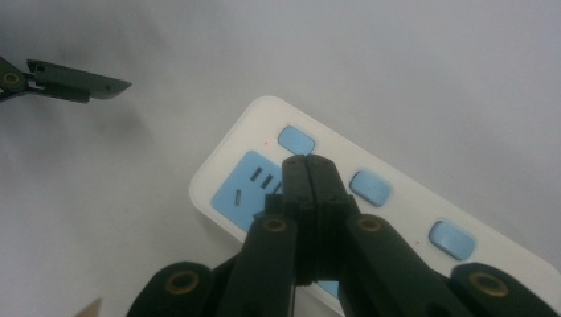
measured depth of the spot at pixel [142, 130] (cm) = 18
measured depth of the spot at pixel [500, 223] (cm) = 16
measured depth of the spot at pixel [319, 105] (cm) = 18
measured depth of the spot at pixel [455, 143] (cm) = 17
